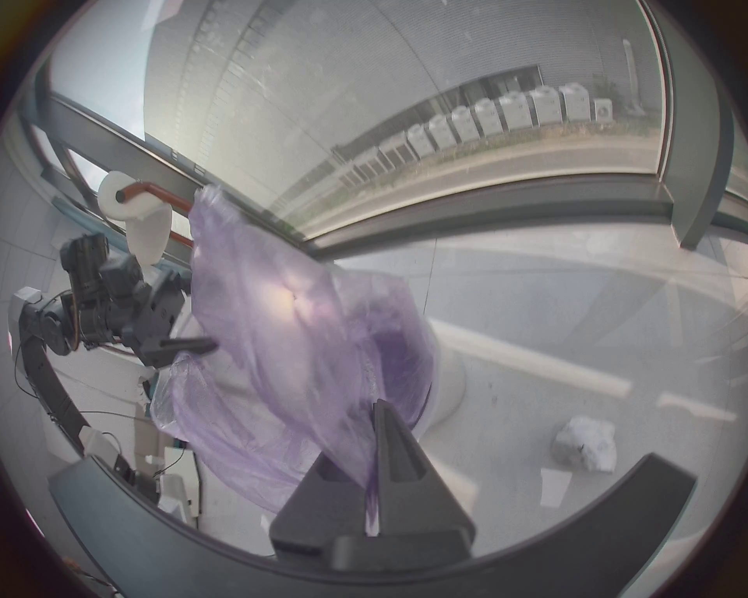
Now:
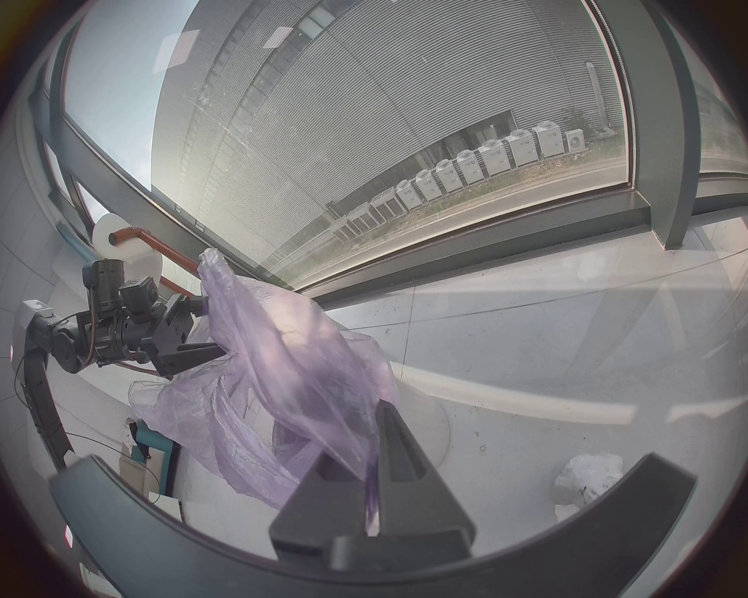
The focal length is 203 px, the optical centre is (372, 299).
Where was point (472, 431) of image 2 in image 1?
[487, 382]
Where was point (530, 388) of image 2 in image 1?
[542, 348]
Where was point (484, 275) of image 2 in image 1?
[509, 236]
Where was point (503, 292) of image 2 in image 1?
[525, 255]
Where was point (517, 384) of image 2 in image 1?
[531, 343]
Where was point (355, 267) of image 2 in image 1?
[370, 218]
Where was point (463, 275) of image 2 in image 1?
[487, 233]
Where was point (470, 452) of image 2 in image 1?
[483, 401]
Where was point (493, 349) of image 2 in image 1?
[512, 308]
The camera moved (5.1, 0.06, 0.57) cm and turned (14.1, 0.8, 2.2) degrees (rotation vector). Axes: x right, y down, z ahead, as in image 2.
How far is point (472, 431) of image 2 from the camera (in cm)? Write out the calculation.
Match in image 1: (487, 382)
Lens distortion: too large to triangulate
Estimated depth ≈ 29.5 cm
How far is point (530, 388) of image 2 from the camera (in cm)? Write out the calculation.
Match in image 1: (542, 348)
Lens distortion: too large to triangulate
Estimated depth ≈ 27.1 cm
